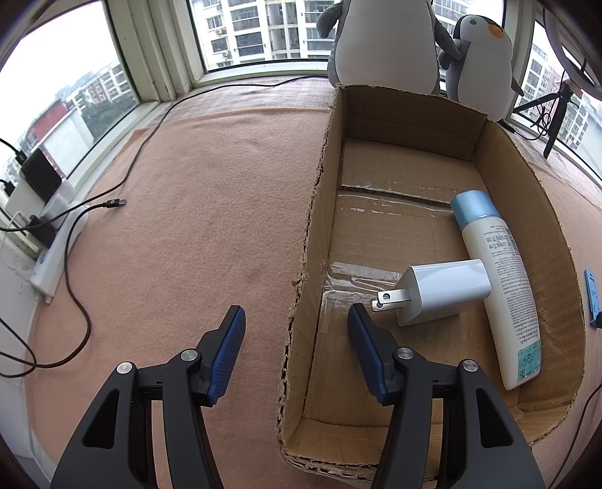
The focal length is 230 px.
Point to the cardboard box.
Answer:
(312, 233)

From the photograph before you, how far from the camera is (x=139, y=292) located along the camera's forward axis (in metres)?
0.143

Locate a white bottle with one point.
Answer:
[497, 277]

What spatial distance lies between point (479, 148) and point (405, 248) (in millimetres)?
158

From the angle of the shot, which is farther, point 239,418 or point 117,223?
point 117,223

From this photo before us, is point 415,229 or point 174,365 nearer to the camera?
point 174,365

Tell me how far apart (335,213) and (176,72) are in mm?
475

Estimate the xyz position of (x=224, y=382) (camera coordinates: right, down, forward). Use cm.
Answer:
(-2.9, 5.4, 7.8)

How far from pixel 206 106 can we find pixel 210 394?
0.385 meters

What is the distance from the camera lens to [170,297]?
141 millimetres

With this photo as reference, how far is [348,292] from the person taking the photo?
5.16 inches

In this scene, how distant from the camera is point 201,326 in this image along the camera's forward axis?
130 mm

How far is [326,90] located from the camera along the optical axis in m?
0.303

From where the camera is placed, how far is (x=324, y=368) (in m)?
0.112

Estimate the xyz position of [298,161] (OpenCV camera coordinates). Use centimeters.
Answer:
(0.2, -8.2, 20.4)

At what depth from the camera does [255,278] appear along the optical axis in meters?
0.145

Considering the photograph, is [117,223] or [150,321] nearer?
[150,321]

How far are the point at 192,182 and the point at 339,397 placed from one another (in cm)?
21.4

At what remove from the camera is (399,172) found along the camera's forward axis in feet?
0.580
